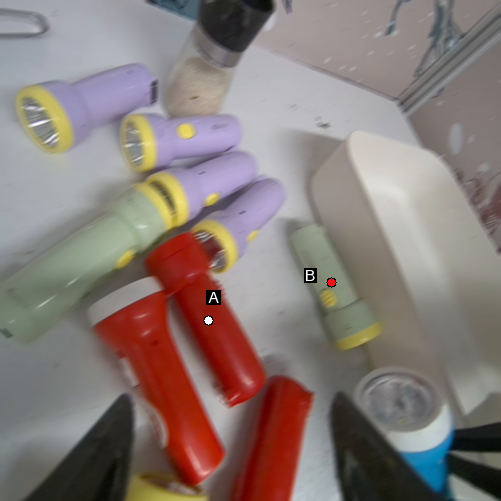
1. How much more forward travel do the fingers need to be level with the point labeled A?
Approx. 3.7 inches.
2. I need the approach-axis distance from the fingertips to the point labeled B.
Approx. 6.7 inches.
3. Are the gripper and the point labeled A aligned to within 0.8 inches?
No.
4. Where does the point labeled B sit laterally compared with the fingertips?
Right by 3.9 inches.
